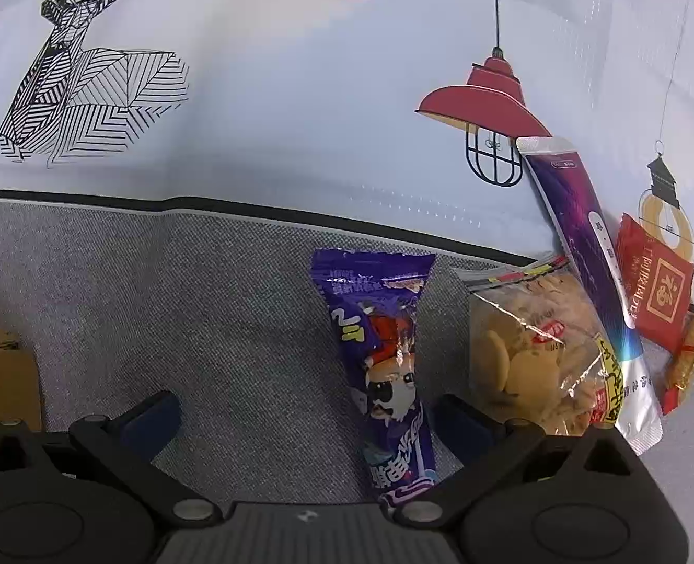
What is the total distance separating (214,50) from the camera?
0.459 ft

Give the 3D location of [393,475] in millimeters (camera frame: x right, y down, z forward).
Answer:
(16, 62, 114)

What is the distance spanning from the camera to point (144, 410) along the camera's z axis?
9.9 cm

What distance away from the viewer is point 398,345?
11.3 cm

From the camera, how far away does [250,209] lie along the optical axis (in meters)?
0.13

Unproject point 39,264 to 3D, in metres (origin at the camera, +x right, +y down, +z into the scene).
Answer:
(-0.125, -0.009, 0.122)

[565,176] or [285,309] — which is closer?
[285,309]

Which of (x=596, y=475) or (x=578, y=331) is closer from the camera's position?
(x=596, y=475)

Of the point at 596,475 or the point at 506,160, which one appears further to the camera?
the point at 506,160

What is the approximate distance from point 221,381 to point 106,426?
46 mm

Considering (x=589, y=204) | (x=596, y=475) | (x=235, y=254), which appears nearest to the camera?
(x=596, y=475)

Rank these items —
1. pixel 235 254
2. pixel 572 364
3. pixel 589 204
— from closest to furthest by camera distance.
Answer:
pixel 572 364 → pixel 235 254 → pixel 589 204

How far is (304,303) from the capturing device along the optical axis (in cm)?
13.1

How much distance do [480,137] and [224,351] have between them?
131 mm

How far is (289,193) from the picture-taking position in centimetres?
13.7

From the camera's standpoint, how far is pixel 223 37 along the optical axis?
14.1 cm

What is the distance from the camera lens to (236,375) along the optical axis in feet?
0.41

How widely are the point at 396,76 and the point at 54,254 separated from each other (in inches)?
6.28

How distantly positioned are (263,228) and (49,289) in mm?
91

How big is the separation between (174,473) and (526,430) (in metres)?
0.12

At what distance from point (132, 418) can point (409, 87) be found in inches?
6.22

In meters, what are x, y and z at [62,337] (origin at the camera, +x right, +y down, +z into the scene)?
(-0.109, 0.020, 0.119)

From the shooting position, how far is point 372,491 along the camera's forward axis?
4.79 inches
